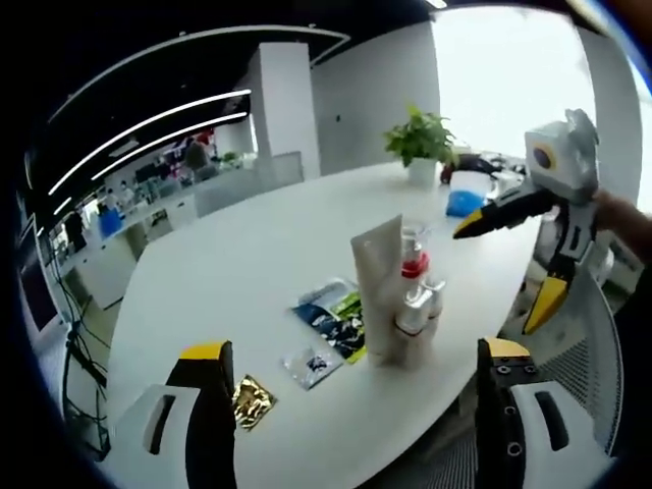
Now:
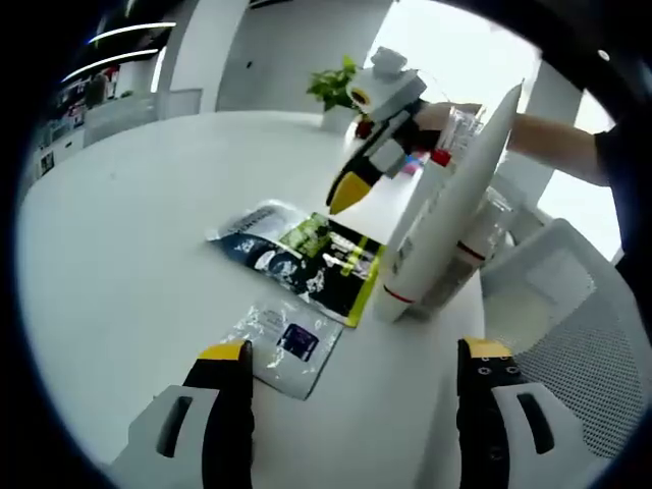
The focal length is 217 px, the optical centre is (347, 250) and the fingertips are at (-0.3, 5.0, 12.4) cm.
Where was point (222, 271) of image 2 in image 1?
[294, 328]
